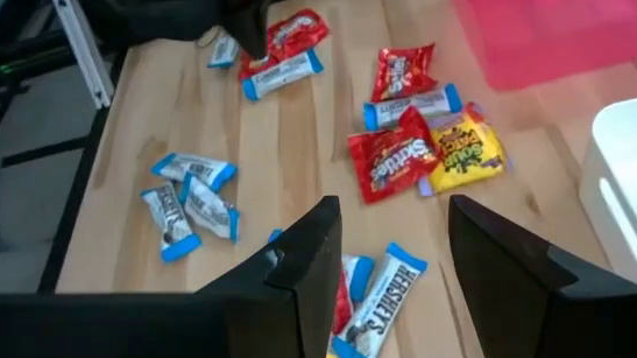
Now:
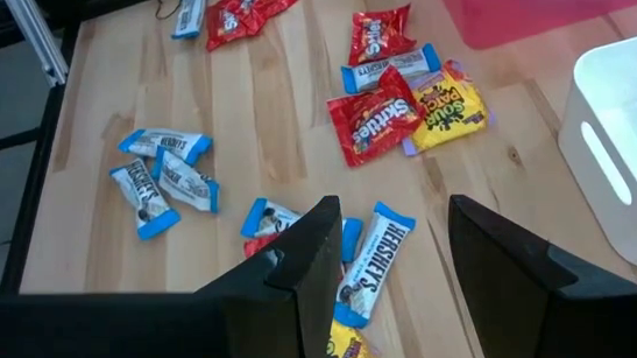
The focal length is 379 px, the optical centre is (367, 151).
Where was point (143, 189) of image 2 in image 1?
[170, 212]
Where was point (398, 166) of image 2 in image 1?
[414, 206]
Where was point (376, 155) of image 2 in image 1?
[392, 194]
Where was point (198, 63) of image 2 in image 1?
[230, 92]
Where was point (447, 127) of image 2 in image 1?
[464, 170]
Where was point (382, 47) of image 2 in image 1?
[405, 85]
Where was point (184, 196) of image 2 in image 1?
[206, 222]
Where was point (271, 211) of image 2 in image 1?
hidden
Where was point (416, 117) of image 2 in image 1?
[434, 158]
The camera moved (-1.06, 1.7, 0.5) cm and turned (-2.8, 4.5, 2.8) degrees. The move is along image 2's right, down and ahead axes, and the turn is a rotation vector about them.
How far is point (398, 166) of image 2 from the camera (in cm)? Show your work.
Same point in image 1: (414, 206)
Lens distortion: small
Corrected for the turn = (414, 206) rotated by (2.8, -4.5, -2.8) degrees = (386, 185)
Parallax in y = 185 − 166 = 19 px
Pixels from centre = 185 − 151 = 34 px
Depth = (focal length × move down − pixels from centre × move ahead) / parallax = (379 × 1.7 − 34 × 0.5) / 19 = (644.3 − 17) / 19 = 627.3 / 19 = 33.0 cm
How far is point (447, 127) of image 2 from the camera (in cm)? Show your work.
Same point in image 1: (464, 170)
Lens distortion: small
Corrected for the turn = (464, 170) rotated by (2.8, -4.5, -2.8) degrees = (433, 147)
Parallax in y = 147 − 127 = 20 px
Pixels from centre = 147 − 151 = -4 px
Depth = (focal length × move down − pixels from centre × move ahead) / parallax = (379 × 1.7 − (-4) × 0.5) / 20 = (644.3 − (-2)) / 20 = 646.3 / 20 = 32.3 cm
